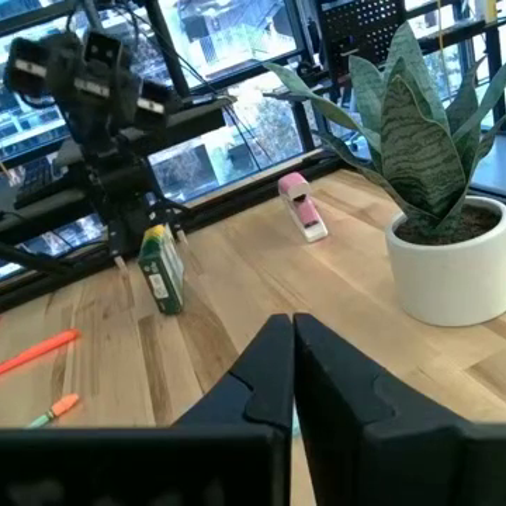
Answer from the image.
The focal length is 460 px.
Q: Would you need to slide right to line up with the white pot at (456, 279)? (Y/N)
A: Y.
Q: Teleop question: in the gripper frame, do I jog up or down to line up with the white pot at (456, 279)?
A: It's down in the gripper's frame.
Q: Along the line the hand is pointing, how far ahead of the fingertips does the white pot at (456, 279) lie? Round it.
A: 0.22 metres in the pointing direction.
